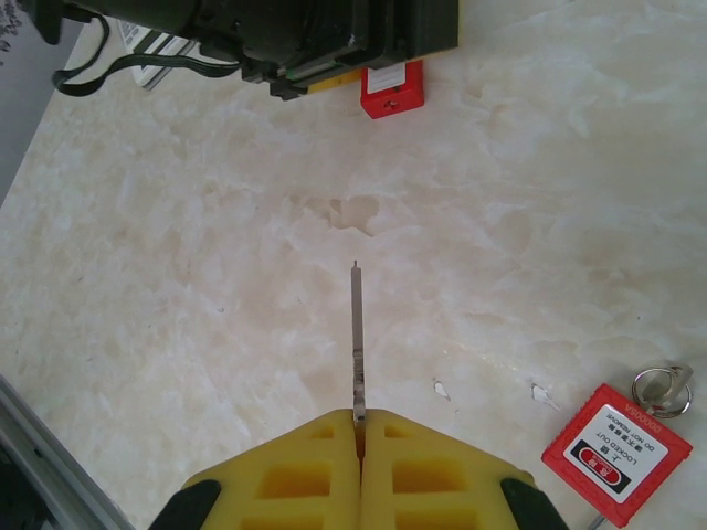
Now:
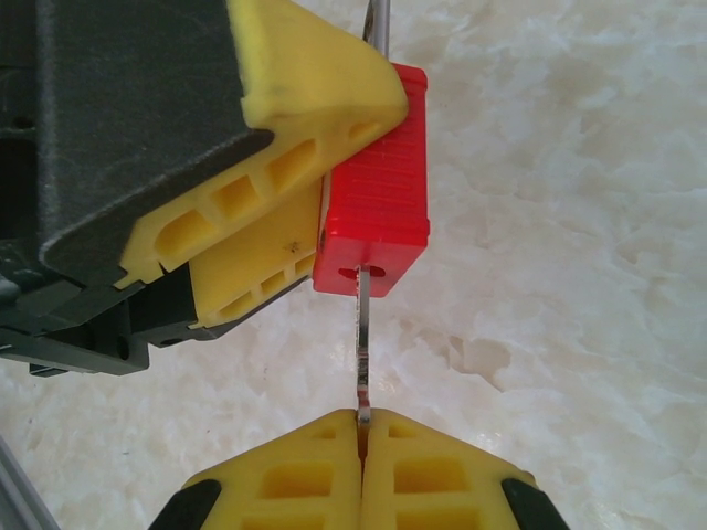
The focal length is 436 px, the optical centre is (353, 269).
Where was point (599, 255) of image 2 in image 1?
[449, 98]
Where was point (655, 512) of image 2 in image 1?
[491, 306]
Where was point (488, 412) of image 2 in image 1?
[362, 256]
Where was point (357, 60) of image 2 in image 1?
moved
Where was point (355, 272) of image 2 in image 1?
moved
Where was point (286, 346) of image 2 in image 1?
[203, 241]
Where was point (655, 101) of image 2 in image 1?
out of view
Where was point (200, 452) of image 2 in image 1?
[144, 344]
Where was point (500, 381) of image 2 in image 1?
[371, 228]
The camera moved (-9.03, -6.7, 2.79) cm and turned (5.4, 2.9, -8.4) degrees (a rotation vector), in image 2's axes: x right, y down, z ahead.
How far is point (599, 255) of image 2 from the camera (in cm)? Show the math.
Same point in image 1: (449, 98)
Lens distortion: small
With the camera's turn undone = (449, 98) rotated by (-5.4, -2.9, 8.4) degrees = (444, 159)
Disparity in x = 444 - 599 = -155 px
Pixels from centre = 444 - 353 = 91 px
Depth = (focal length · move right - pixels from centre · move ahead) / disparity = (436 · (-9.03) - 91 · 2.79) / (-155) = (-3937.08 - 253.89) / (-155) = -4190.97 / (-155) = 27.0 cm
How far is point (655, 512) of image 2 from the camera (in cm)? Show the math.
Same point in image 1: (491, 306)
Lens distortion: small
With the camera's turn undone = (491, 306) rotated by (-5.4, -2.9, 8.4) degrees = (459, 365)
Disparity in x = 459 - 655 = -196 px
Pixels from centre = 459 - 353 = 106 px
Depth = (focal length · move right - pixels from centre · move ahead) / disparity = (436 · (-9.03) - 106 · 2.79) / (-196) = (-3937.08 - 295.74) / (-196) = -4232.82 / (-196) = 21.6 cm
